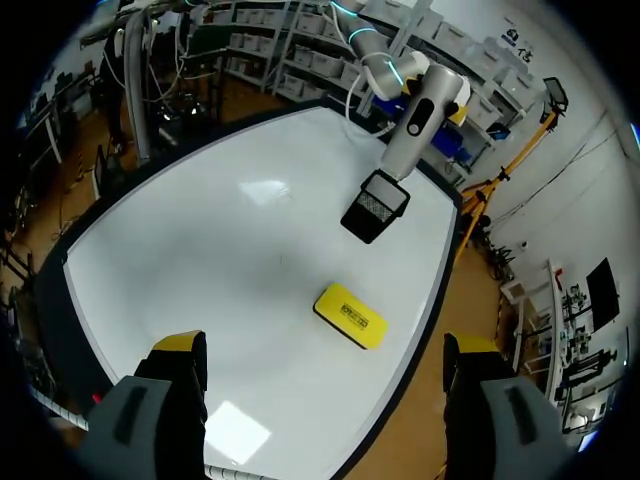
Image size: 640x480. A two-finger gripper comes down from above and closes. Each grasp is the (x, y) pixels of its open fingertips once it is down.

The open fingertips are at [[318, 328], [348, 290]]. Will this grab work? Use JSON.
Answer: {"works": true}

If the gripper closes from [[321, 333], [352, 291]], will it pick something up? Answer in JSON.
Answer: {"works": true}

